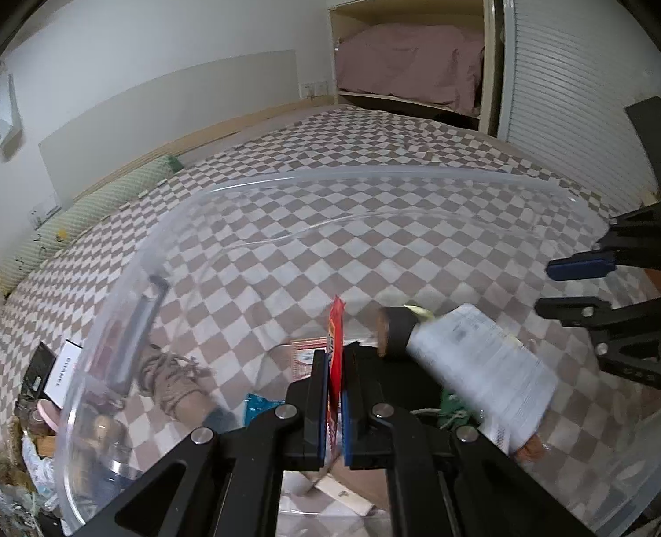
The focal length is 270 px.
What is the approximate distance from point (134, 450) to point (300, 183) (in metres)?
0.366

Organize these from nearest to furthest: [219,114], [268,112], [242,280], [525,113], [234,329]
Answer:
[234,329] → [242,280] → [525,113] → [219,114] → [268,112]

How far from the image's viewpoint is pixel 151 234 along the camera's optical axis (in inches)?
6.82

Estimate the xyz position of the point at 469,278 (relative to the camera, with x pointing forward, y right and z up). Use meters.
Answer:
(0.374, 0.211, -0.012)

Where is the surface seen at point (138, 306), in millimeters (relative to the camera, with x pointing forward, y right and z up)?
(138, -121, -21)

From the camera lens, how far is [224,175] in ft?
2.434

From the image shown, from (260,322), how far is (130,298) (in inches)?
9.22

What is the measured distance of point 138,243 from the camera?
54.7cm

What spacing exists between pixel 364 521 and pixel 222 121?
50.46 inches

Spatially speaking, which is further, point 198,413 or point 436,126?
point 436,126

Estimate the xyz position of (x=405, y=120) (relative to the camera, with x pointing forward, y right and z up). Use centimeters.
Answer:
(96.1, 30.4, 60.9)

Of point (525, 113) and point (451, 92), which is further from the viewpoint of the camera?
point (451, 92)

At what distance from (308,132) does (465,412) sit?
1.011m

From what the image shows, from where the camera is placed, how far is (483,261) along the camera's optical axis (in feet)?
1.300

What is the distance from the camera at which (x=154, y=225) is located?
598mm

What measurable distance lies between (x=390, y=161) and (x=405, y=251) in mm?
381

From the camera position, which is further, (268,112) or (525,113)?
(268,112)

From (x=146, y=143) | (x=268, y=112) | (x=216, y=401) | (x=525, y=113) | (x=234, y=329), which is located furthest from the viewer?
(x=268, y=112)

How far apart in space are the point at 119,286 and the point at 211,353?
0.220m

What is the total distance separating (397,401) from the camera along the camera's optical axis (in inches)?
8.92

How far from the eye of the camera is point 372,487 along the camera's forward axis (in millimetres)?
175

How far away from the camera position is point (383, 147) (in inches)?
30.51

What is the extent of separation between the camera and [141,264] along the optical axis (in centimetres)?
15.3
